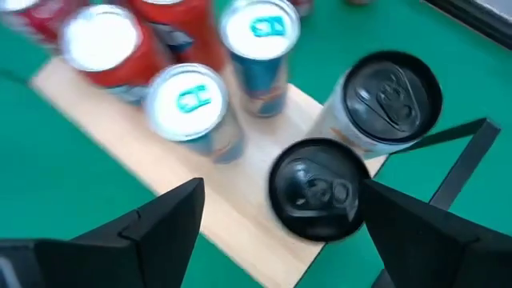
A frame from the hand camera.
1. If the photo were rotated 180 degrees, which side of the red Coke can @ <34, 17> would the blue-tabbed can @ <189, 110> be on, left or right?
left
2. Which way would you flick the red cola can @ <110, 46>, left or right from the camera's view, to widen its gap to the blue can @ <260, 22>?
left
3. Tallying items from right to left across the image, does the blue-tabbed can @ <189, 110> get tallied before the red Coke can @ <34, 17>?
yes
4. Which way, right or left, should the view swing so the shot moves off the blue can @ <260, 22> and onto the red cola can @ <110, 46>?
left
